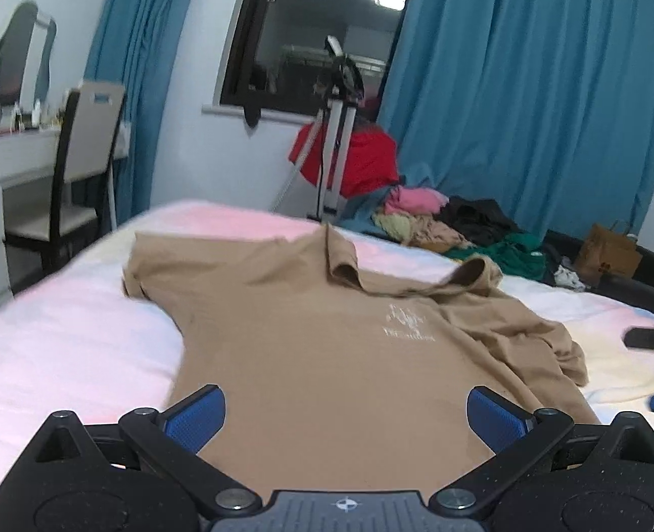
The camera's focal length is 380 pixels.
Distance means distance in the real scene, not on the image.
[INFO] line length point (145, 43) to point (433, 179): 5.1 feet
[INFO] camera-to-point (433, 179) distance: 5.3 feet
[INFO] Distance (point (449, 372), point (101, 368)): 1.1 feet
